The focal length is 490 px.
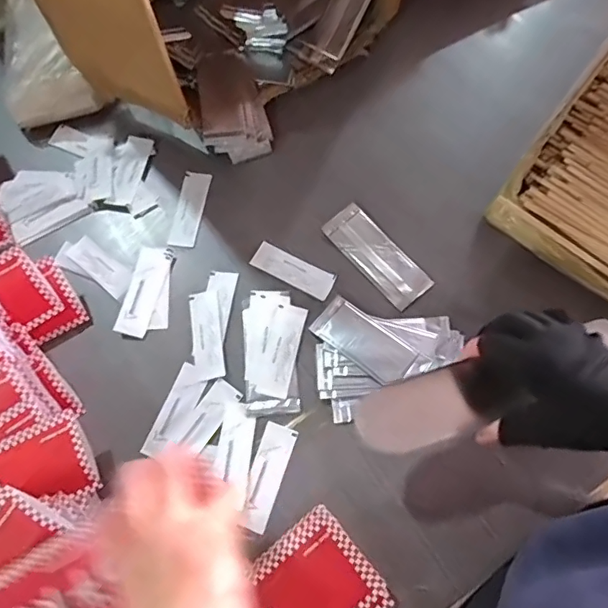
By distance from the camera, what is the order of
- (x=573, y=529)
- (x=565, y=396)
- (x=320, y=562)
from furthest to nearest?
(x=320, y=562), (x=565, y=396), (x=573, y=529)

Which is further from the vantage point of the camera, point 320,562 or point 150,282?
point 150,282

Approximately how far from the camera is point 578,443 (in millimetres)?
351

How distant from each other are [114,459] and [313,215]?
313 mm

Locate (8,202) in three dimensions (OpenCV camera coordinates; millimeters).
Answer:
(-332, -115, 554)

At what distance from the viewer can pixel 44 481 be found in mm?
415

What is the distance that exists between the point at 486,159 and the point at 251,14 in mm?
314

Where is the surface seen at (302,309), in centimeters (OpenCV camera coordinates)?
(-0.2, 0.5, 49.9)

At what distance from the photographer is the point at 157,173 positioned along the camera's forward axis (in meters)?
0.566

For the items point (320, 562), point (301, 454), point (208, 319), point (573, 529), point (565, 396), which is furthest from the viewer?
point (208, 319)

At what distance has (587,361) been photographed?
13.99 inches

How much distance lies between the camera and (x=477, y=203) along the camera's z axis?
0.543 metres

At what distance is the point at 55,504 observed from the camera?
394 millimetres

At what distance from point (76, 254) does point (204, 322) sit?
16.6cm

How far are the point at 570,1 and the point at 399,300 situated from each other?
1.501 ft

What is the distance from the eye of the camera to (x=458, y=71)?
60.2 centimetres

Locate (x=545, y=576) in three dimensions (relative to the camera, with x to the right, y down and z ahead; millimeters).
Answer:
(138, 156, 281)

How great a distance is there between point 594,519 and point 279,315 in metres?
0.304

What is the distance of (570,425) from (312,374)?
8.72 inches

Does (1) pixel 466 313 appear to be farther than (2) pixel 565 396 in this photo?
Yes

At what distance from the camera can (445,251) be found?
0.516m

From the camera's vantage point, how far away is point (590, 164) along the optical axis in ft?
1.535

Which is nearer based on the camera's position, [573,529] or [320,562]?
[573,529]
